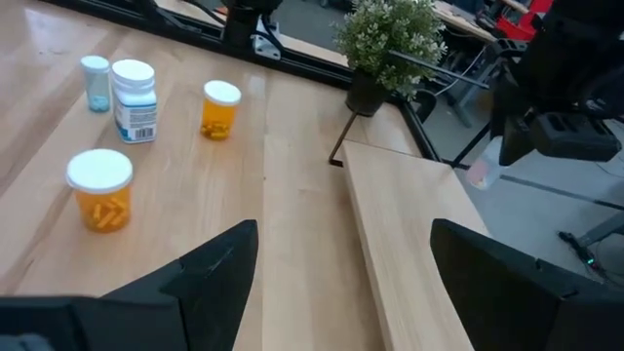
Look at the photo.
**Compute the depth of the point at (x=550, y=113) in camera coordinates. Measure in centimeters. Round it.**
Approximately 26 centimeters.

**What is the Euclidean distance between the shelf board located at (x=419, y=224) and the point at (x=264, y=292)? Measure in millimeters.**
It's about 199 millimeters.

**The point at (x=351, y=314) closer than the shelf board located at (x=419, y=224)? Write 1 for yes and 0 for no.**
1

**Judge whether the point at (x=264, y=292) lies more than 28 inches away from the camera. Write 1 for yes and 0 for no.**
0

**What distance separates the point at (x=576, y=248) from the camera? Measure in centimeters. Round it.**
216 centimeters from the camera.

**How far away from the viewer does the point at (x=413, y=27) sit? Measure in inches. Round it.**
I'd estimate 19 inches.

